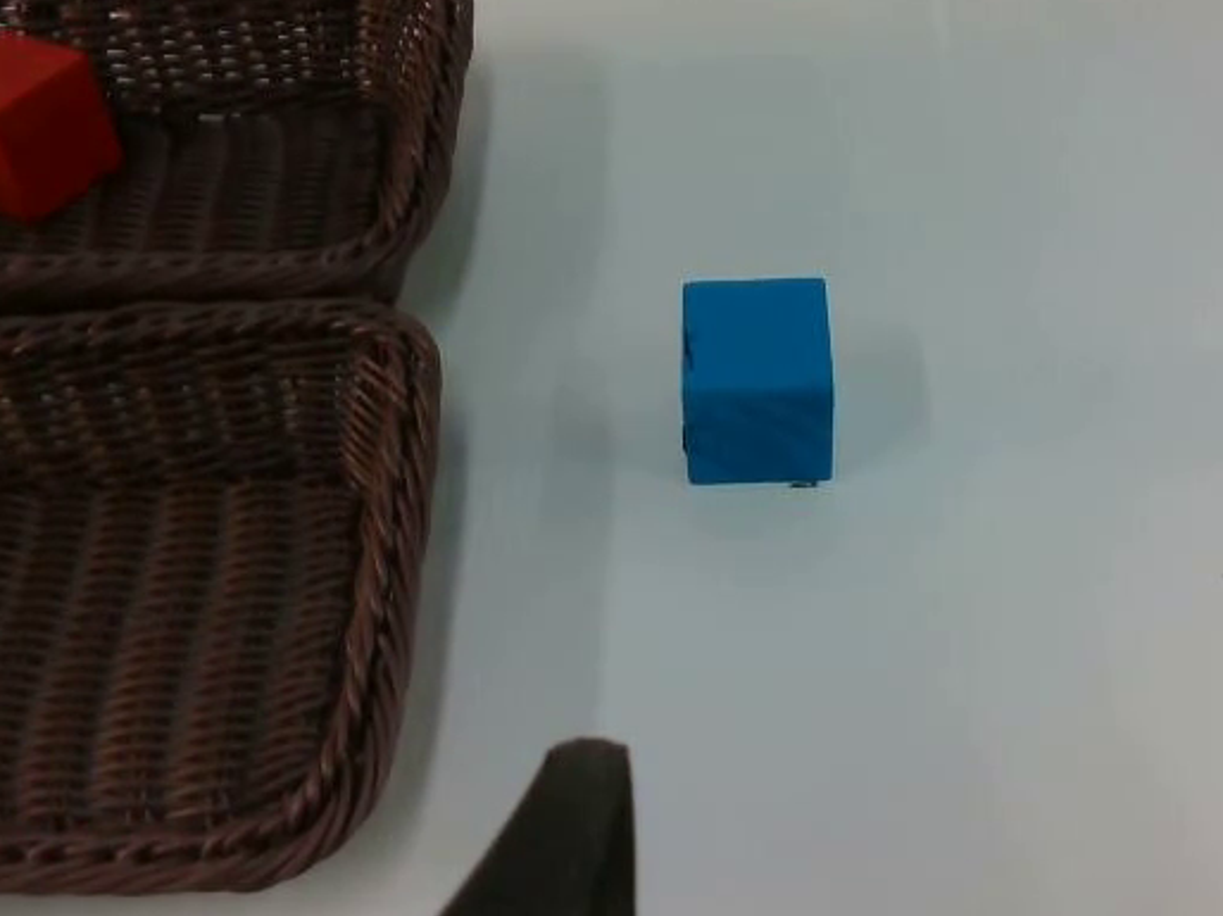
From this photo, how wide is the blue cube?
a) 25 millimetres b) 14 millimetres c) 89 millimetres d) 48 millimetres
d
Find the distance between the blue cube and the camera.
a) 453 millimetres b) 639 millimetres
a
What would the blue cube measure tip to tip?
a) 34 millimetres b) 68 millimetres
b
